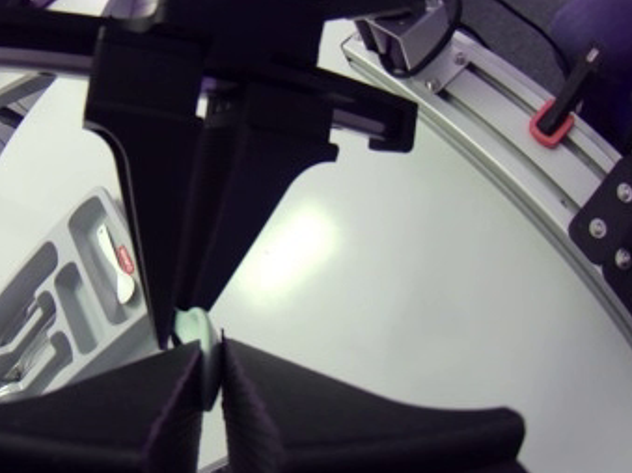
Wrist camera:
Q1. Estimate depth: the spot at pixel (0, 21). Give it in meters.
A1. 0.079 m.

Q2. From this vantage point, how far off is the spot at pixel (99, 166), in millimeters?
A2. 539 mm.

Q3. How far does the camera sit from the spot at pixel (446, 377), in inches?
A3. 12.1 in.

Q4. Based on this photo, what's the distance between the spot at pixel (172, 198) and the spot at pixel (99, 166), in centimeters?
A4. 51.6 cm.

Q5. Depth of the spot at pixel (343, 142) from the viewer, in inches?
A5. 16.1 in.

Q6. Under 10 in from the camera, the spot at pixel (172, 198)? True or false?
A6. True.

